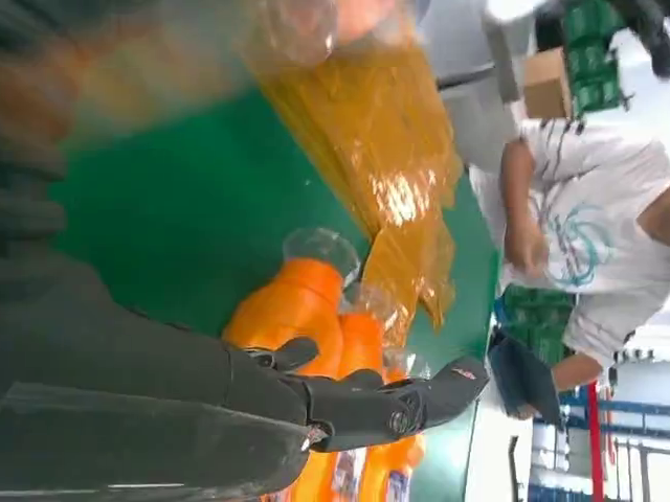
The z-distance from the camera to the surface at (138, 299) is 26.0 cm.
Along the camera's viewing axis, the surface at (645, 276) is 92.5 cm out.
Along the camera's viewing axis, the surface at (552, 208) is 99.1 cm out.
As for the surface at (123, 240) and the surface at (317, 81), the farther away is the surface at (317, 81).
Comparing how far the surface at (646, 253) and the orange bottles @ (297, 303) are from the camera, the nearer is the orange bottles @ (297, 303).
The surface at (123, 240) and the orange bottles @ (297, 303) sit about 10.6 cm from each other.
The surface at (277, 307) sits 28.6 cm from the camera.
